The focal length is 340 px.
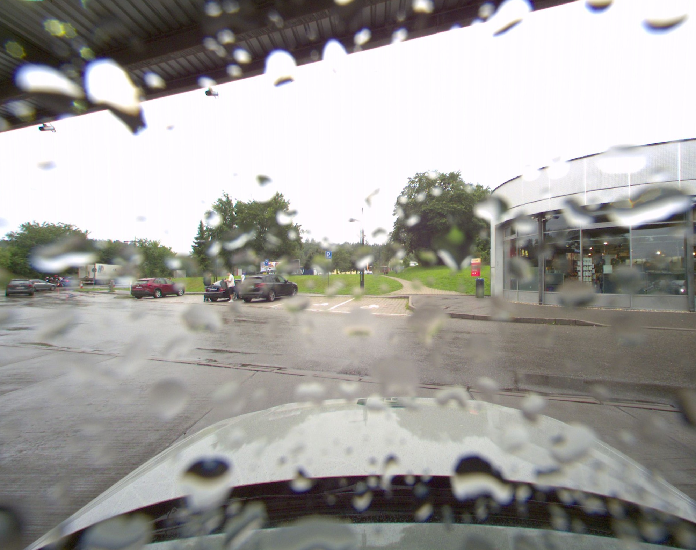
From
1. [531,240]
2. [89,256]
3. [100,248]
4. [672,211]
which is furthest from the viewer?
[100,248]

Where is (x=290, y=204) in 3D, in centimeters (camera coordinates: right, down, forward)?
(-927, -1141, 5690)

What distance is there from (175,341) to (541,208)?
13.2 metres

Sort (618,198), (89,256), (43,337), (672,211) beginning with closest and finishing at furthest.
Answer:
(43,337), (618,198), (672,211), (89,256)

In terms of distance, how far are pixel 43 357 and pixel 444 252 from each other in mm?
46289

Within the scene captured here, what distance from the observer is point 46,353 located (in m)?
7.34

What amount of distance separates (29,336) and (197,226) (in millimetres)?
42812

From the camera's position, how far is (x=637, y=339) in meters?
6.93

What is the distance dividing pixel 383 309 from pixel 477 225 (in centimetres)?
3143

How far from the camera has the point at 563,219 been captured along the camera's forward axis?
1406 centimetres

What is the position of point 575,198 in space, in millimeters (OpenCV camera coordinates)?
(8349, -2759, 11622)

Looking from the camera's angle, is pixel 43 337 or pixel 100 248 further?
pixel 100 248

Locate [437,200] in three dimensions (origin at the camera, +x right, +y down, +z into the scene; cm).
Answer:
(1121, -914, 4106)

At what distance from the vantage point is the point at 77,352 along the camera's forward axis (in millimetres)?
7324

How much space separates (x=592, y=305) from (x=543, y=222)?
12.0 ft

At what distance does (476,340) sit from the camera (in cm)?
729

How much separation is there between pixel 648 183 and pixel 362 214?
52.5 ft

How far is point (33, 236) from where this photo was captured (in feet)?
193

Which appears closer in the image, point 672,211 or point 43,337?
point 43,337

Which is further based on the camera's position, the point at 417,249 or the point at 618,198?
the point at 417,249

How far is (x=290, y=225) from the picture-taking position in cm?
5683

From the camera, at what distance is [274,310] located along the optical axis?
49.8 feet

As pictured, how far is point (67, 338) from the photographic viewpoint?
9.29 meters
